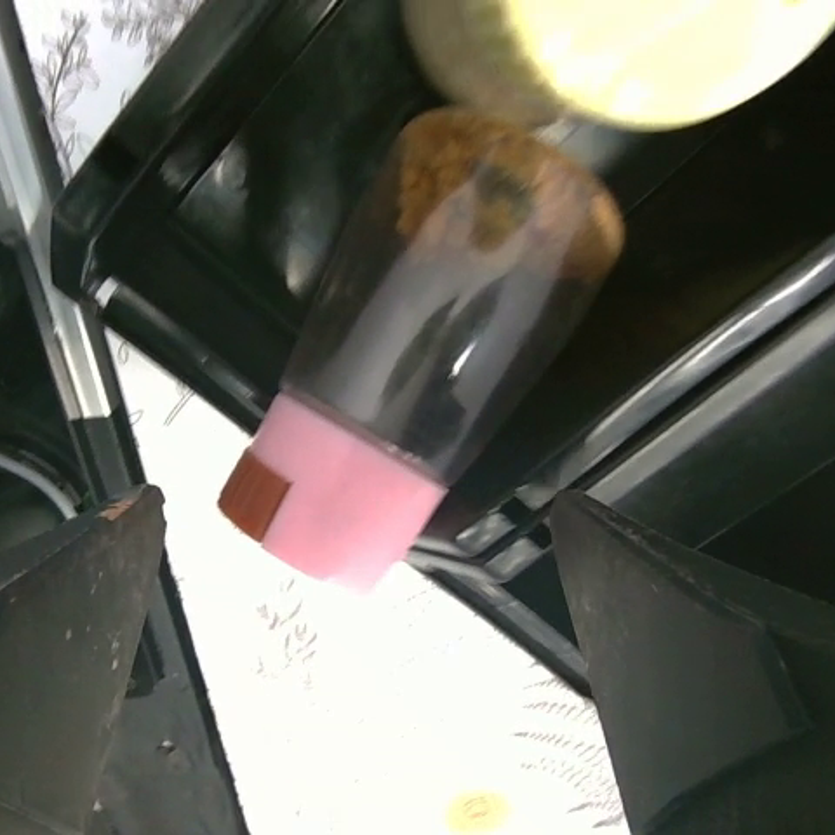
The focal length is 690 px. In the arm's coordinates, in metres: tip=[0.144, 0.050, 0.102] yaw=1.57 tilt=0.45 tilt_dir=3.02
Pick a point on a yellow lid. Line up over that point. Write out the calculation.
Yellow lid: pixel (628, 53)
Where the gripper would land: (355, 503)
Gap right in the picture ≈ 0.035 m
Gap up in the picture ≈ 0.086 m
Picture right, in the arm's axes = (cos(yaw), sin(yaw)) = (cos(1.57), sin(1.57)) = (0.001, 1.000)
Picture up, in the arm's axes = (-sin(yaw), cos(yaw)) = (-1.000, 0.001)
Move = gap right · picture right + gap up · picture up = 0.035 · (0.001, 1.000) + 0.086 · (-1.000, 0.001) = (-0.086, 0.035) m
Target = tip + move = (0.144, 0.050) + (-0.086, 0.035) = (0.058, 0.085) m
Distance to move = √((-0.086)² + 0.035²) = 0.093 m
Lined up before moving (within 0.02 m)? 0.093 ≥ 0.02, so no
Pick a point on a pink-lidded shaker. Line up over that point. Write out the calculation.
Pink-lidded shaker: pixel (420, 392)
Where the gripper would land: (355, 503)
Gap right in the picture ≈ 0.015 m
Gap up in the picture ≈ 0.022 m
Picture right, in the arm's axes = (cos(yaw), sin(yaw)) = (cos(1.57), sin(1.57)) = (0.001, 1.000)
Picture up, in the arm's axes = (-sin(yaw), cos(yaw)) = (-1.000, 0.001)
Move = gap right · picture right + gap up · picture up = 0.015 · (0.001, 1.000) + 0.022 · (-1.000, 0.001) = (-0.022, 0.015) m
Target = tip + move = (0.144, 0.050) + (-0.022, 0.015) = (0.122, 0.065) m
Distance to move = √((-0.022)² + 0.015²) = 0.027 m
Lined up before moving (within 0.02 m)? 0.027 ≥ 0.02, so no
